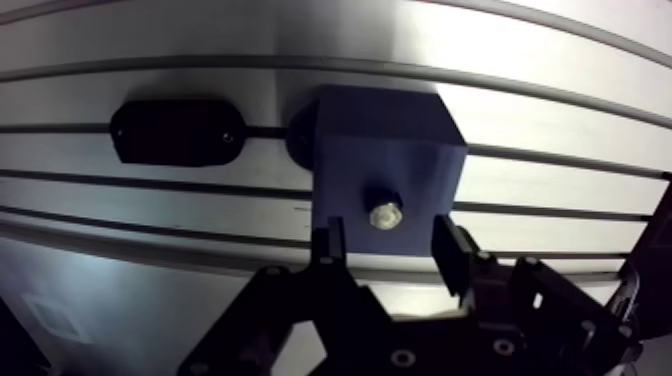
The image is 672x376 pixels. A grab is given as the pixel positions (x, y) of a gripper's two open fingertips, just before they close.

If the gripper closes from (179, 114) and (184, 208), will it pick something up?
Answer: No

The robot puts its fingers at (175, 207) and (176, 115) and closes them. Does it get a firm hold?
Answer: No

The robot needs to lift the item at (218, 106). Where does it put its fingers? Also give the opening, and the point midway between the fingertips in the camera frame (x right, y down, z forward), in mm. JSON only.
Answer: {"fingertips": [[177, 77], [177, 177]], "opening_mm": 80, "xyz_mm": [-101, -42, 251]}

